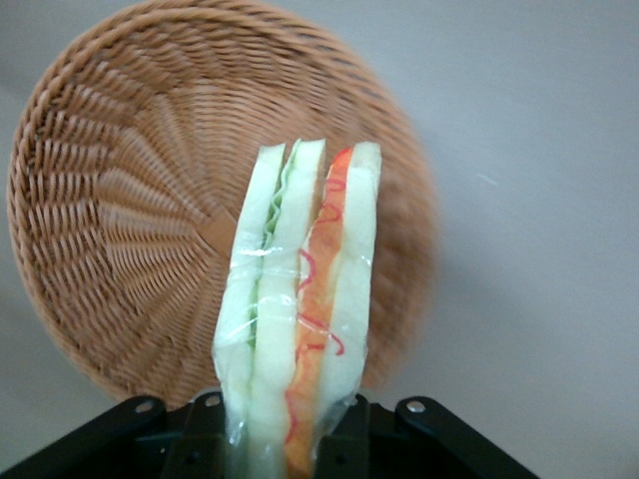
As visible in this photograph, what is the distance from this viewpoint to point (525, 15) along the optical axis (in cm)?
24.3

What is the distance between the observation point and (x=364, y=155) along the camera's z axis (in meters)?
0.14

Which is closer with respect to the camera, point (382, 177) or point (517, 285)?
point (382, 177)

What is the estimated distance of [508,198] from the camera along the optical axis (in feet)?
0.88

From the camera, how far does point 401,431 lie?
107mm

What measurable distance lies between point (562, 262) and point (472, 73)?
145 millimetres

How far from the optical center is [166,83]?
0.880 ft

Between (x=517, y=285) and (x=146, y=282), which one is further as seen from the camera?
(x=146, y=282)

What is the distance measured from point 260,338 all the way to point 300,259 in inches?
1.00

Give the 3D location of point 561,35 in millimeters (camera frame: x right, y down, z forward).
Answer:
(151, -132, 243)

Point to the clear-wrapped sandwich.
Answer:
(301, 310)

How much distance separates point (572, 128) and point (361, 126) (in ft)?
0.47

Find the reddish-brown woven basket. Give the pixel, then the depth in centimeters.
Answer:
[131, 221], 30.0 centimeters

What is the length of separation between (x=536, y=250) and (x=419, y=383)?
13.4 cm

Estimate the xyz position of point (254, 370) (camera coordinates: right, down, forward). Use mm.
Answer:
(-18, 34, 104)

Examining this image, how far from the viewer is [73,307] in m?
0.29

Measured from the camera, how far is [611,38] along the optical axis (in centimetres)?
23.9

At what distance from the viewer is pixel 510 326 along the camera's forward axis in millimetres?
287

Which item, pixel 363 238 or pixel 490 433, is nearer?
pixel 363 238
